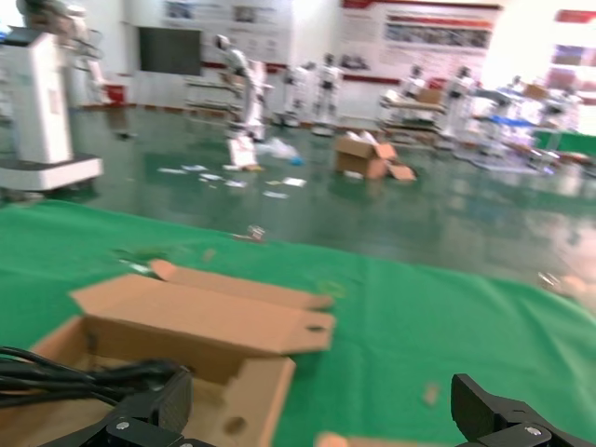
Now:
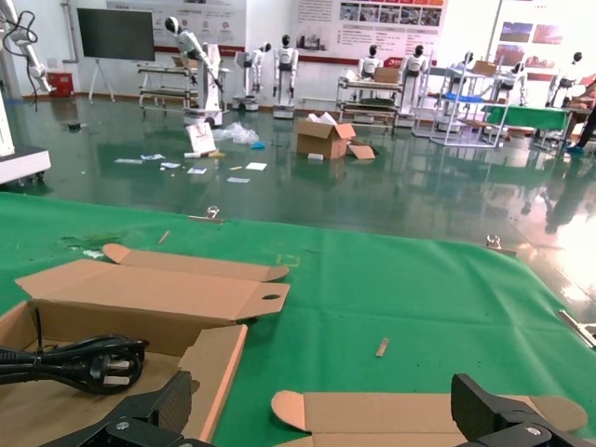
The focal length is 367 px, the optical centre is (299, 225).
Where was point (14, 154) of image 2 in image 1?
[71, 160]
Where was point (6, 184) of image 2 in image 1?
[62, 188]
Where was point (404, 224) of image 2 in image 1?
[441, 248]
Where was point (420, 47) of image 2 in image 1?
[465, 68]
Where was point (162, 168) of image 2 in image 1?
[202, 179]
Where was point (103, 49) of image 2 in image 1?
[155, 64]
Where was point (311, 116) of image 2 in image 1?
[351, 135]
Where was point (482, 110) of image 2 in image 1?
[528, 134]
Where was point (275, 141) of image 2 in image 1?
[313, 157]
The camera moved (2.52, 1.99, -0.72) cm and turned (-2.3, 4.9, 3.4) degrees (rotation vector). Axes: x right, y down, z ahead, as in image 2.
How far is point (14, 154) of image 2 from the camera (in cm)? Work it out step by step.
Match in image 1: (71, 160)
Lens distortion: small
Without the rotation = (71, 160) rotated by (2.3, -4.9, -3.4) degrees = (19, 156)
Shift in x = 19 - 14 = 5 px, too small to triangulate
Estimated depth: about 261.8 cm
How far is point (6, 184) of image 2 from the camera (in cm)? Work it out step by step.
Match in image 1: (62, 188)
Lens distortion: small
Without the rotation = (62, 188) rotated by (2.3, -4.9, -3.4) degrees = (11, 186)
Shift in x = 11 - 6 = 5 px, too small to triangulate
Estimated depth: about 257.6 cm
